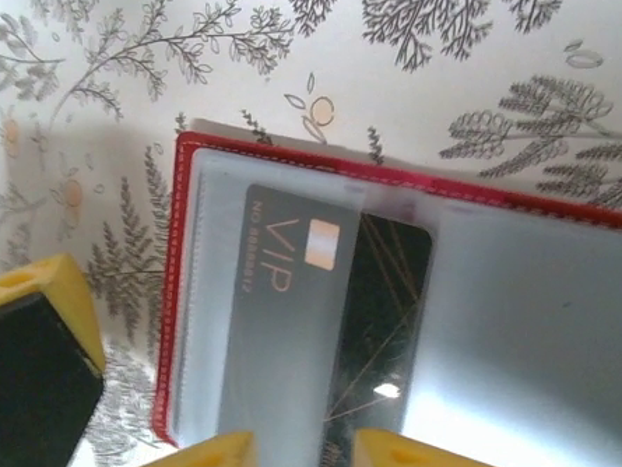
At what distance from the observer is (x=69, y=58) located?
21.3 cm

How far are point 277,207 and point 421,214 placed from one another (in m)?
0.043

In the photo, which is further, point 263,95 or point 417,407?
point 263,95

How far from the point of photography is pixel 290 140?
5.89 inches

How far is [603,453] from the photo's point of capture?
0.107 metres

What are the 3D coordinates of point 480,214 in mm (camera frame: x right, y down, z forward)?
(37, -4, 119)

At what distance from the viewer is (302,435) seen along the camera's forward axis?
15.0cm

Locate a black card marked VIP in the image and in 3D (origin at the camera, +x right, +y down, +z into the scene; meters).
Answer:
[331, 330], at (0.005, 0.025, 0.142)

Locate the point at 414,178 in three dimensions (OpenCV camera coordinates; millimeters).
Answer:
(24, -13, 127)

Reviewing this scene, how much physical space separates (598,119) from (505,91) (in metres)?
0.019

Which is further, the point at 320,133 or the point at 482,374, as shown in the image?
the point at 320,133

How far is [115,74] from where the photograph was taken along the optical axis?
19.6 centimetres

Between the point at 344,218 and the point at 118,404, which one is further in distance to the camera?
the point at 118,404

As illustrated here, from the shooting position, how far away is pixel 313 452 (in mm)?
148

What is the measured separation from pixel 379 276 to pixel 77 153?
0.143 meters

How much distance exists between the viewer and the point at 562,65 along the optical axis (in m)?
0.108

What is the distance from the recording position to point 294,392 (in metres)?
0.150

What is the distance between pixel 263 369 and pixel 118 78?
11.6 cm
